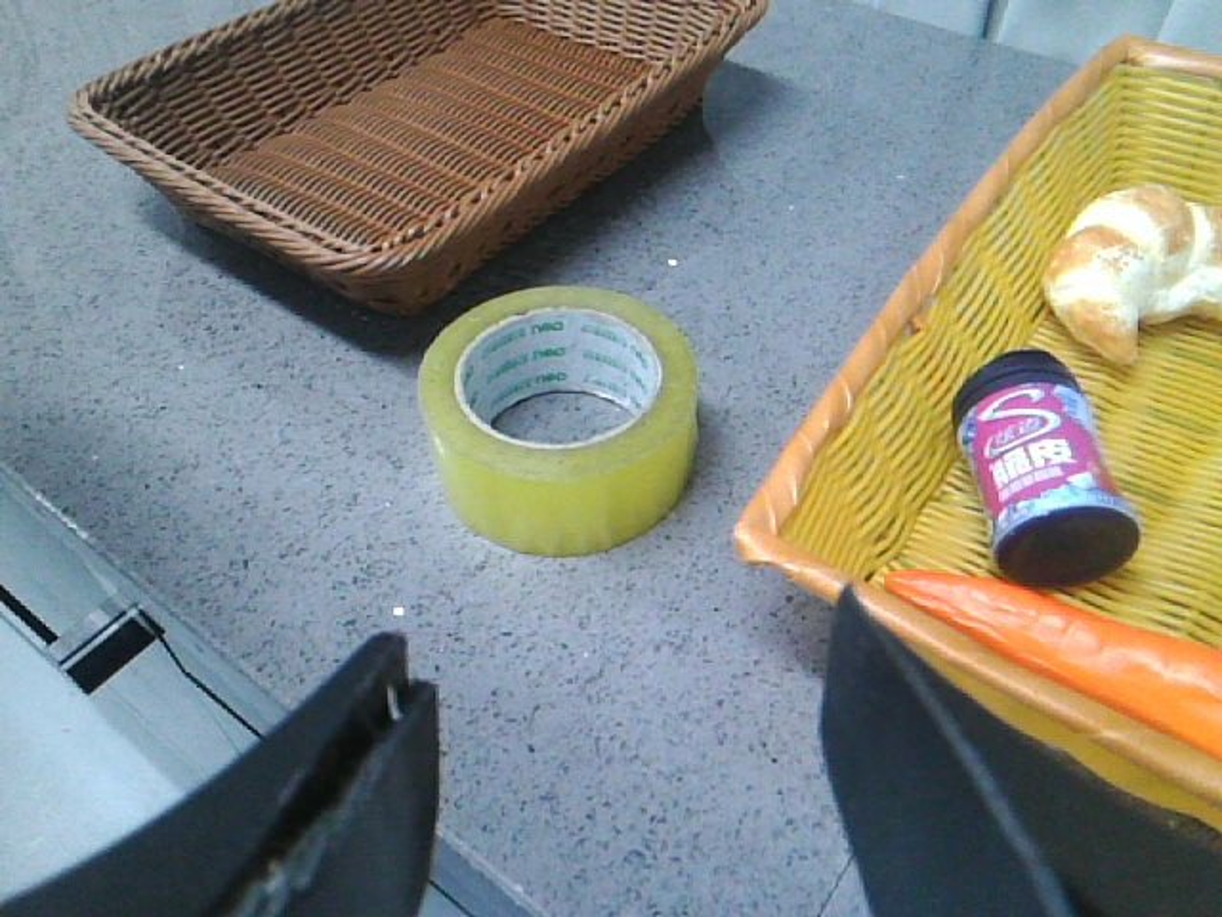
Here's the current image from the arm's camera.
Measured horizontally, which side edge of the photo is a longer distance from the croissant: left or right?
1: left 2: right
1: left
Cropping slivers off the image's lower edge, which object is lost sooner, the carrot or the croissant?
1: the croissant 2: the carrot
2: the carrot
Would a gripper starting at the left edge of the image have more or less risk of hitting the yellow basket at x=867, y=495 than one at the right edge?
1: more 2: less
2: less
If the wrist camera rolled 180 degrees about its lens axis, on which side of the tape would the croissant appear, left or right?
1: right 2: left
2: left
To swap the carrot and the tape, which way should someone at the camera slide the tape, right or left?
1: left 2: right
2: right
